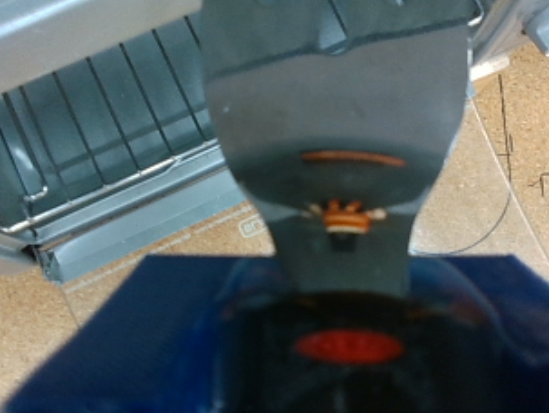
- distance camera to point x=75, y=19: 18 centimeters
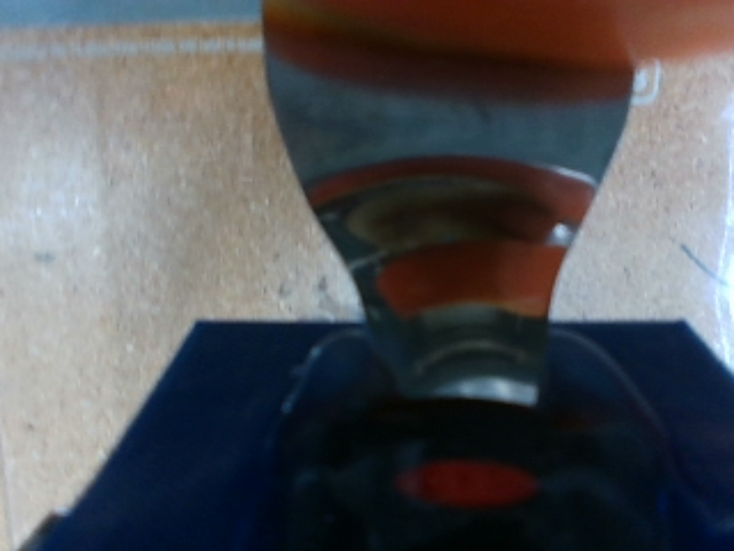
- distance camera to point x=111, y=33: 22 centimeters
